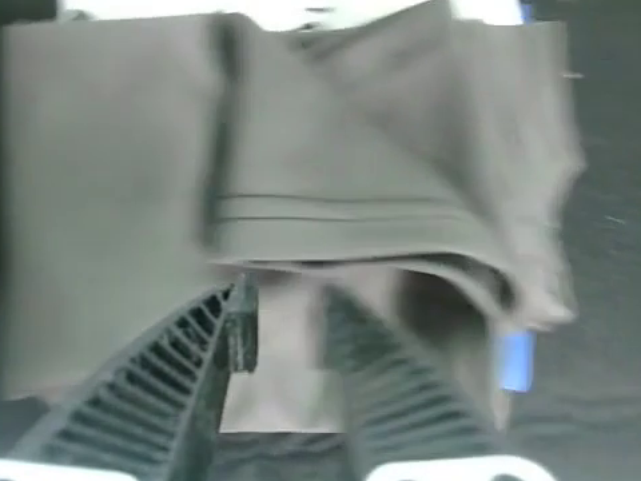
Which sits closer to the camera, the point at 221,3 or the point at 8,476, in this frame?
The point at 8,476
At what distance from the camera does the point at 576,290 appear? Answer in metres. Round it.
0.26 m
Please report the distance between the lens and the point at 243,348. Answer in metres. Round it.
0.11 m
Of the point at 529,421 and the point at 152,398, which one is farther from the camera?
The point at 529,421
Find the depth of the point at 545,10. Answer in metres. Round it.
0.27 m
